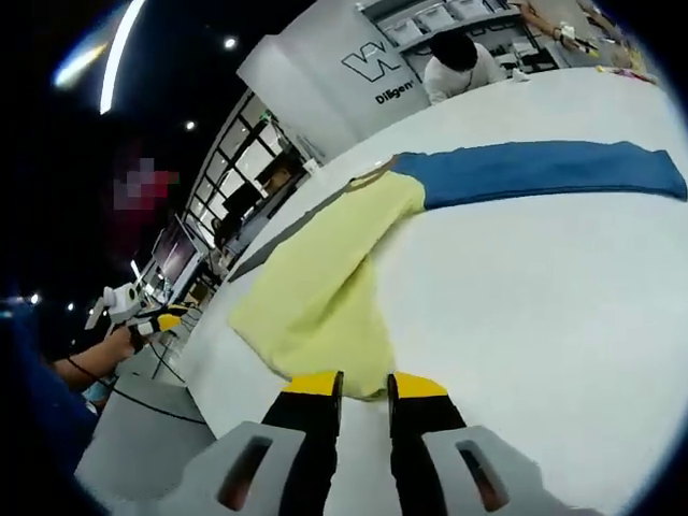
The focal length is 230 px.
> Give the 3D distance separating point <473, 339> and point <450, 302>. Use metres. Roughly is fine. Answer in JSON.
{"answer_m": 0.03}
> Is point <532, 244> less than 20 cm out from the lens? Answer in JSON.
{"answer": true}
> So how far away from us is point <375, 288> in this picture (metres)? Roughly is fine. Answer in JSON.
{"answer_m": 0.20}
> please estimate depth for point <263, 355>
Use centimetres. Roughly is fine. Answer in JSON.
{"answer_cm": 22}
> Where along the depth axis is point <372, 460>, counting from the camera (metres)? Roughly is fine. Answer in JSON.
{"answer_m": 0.09}
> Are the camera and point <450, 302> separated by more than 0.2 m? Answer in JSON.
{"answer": false}
